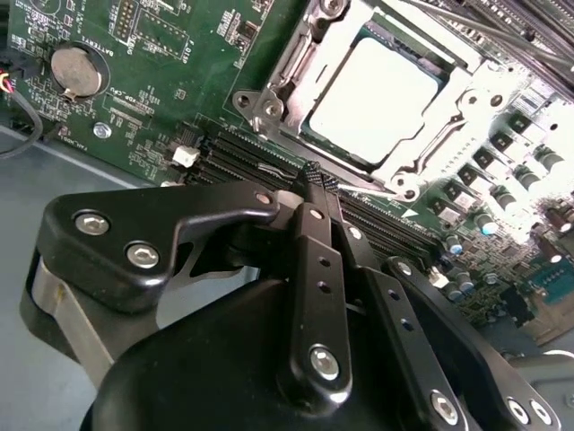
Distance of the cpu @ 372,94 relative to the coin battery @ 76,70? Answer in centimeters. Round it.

Looks like 12 centimeters.

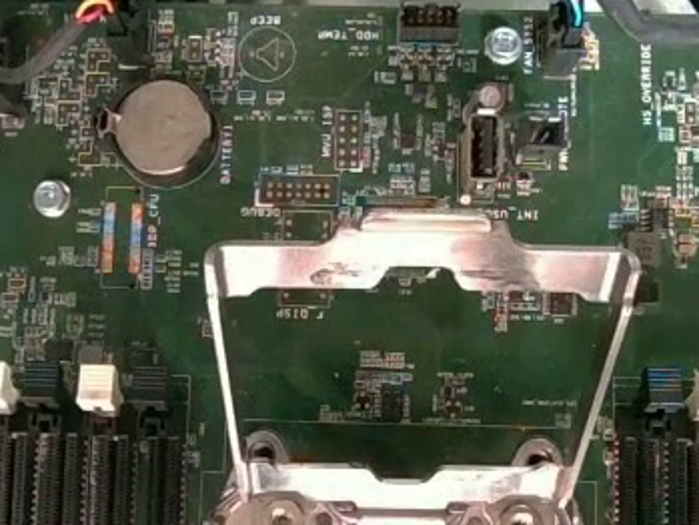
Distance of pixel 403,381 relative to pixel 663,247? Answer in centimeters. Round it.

Looks like 6 centimeters.

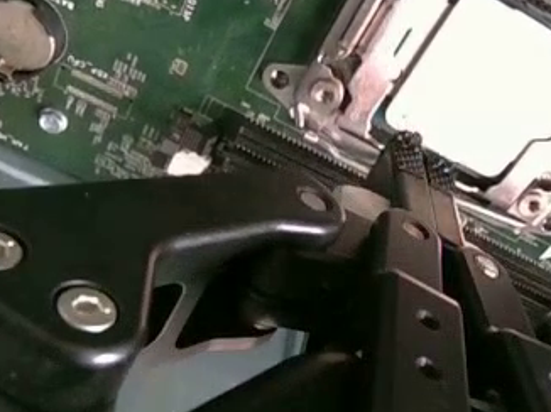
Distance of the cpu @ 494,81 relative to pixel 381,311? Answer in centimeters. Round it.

Looks like 10 centimeters.

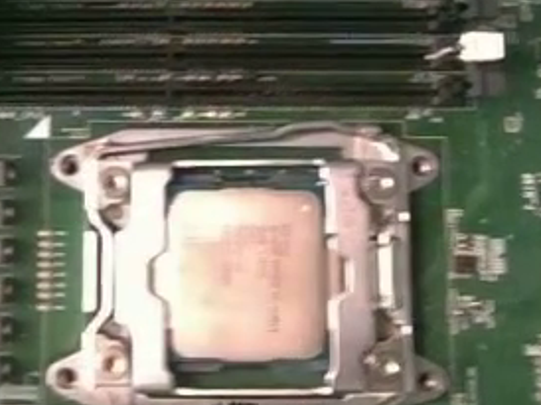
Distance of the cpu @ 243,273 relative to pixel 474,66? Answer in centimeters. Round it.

Looks like 8 centimeters.

